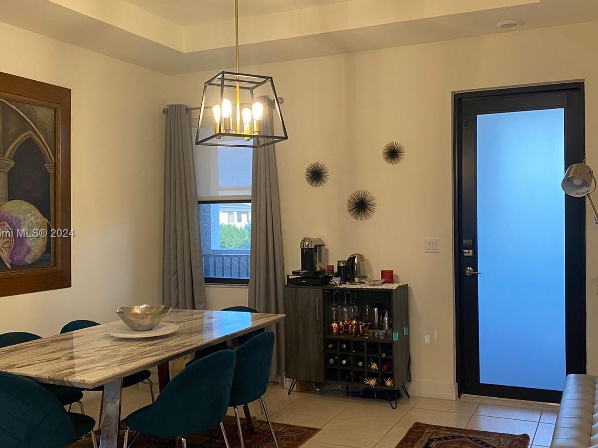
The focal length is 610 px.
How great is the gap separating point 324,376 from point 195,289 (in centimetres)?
150

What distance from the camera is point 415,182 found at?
16.0 feet

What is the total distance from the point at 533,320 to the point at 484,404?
0.74 m

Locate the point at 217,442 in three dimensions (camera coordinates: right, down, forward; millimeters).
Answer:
(-526, 1412, 3963)

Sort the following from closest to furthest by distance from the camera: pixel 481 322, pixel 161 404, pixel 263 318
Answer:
1. pixel 161 404
2. pixel 263 318
3. pixel 481 322

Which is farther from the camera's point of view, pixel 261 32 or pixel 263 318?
pixel 261 32

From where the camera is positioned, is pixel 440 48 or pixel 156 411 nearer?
pixel 156 411

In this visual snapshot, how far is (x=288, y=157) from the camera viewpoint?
540 centimetres

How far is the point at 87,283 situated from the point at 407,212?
2631mm

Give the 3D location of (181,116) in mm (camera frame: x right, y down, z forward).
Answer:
(-1076, -983, 5692)

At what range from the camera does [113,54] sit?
517 centimetres

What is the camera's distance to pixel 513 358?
4650mm

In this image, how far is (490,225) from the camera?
4720mm

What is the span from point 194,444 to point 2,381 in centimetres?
156

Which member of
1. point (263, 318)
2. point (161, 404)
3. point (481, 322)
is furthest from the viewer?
point (481, 322)

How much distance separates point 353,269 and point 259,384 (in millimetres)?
1667

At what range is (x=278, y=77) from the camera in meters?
5.46

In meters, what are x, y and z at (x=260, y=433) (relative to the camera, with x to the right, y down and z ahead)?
(-0.25, 1.41, 4.11)

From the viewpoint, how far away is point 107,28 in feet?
14.9

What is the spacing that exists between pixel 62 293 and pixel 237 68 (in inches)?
94.6

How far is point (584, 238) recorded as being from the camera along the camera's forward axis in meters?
4.37

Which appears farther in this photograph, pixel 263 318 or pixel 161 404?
pixel 263 318

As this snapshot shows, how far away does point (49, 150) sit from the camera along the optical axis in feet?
15.2
